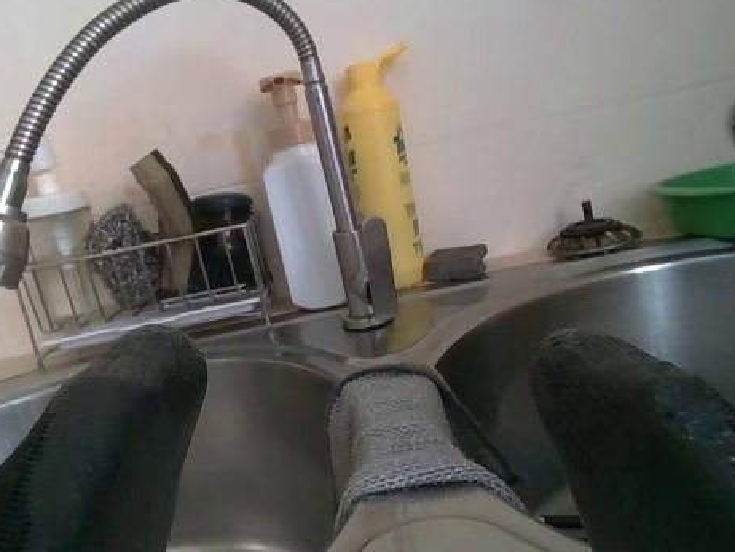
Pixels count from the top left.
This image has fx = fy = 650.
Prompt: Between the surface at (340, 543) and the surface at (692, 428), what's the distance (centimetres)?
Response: 18.6

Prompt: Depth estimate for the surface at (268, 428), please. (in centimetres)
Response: 45.3

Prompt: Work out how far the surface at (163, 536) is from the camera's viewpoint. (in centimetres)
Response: 8.4

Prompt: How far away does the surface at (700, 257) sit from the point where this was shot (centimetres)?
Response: 48.3

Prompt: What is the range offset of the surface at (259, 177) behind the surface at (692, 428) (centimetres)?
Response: 48.3

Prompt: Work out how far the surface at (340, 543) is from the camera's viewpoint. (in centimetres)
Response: 23.2

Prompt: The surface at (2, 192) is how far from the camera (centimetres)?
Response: 32.1

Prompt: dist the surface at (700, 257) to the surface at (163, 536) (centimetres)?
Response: 48.2

